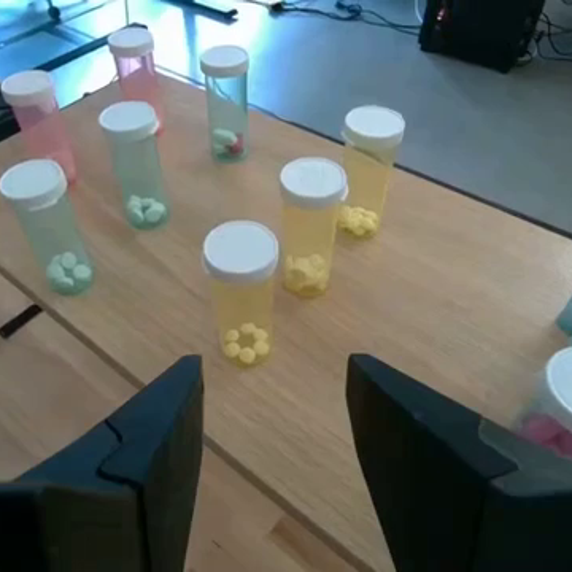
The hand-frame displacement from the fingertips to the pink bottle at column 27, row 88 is 118 millimetres to the left, 59 millimetres up and 188 millimetres forward.
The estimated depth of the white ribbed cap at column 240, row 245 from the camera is 181 millimetres.
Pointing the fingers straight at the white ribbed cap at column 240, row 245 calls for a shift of 8 millimetres to the left and 6 millimetres up.
